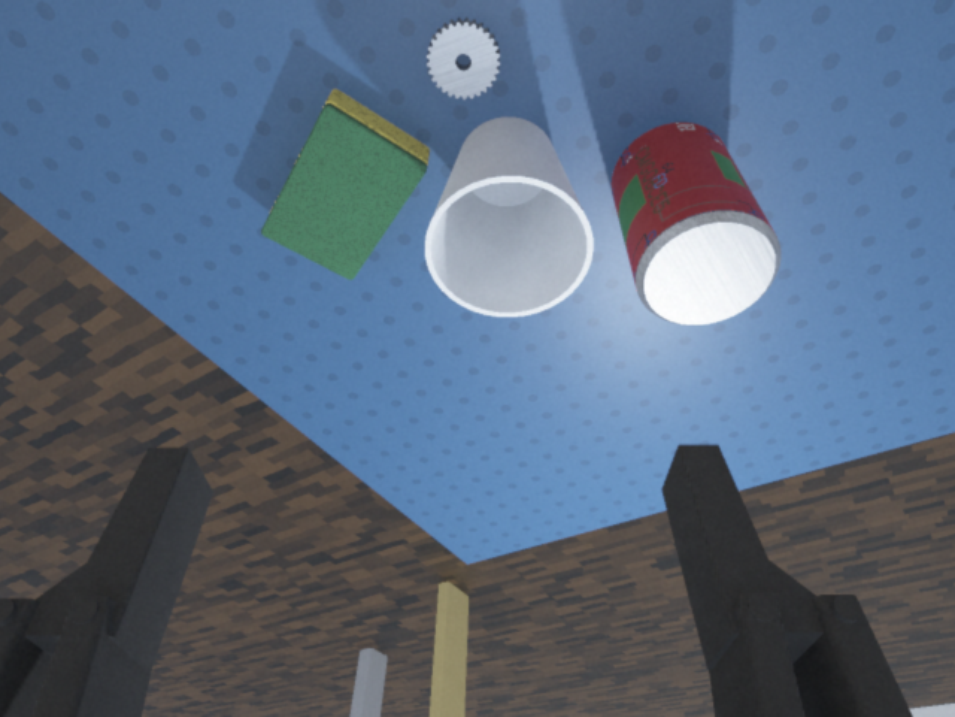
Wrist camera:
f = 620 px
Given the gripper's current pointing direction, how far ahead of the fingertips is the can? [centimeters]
About 17.7cm
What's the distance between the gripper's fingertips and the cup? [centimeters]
About 28.8cm
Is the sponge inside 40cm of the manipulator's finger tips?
Yes
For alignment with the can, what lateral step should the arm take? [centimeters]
Right: 11.7cm
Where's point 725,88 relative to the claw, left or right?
Right
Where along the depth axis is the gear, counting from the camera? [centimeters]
About 34.3cm
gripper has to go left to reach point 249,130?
Yes
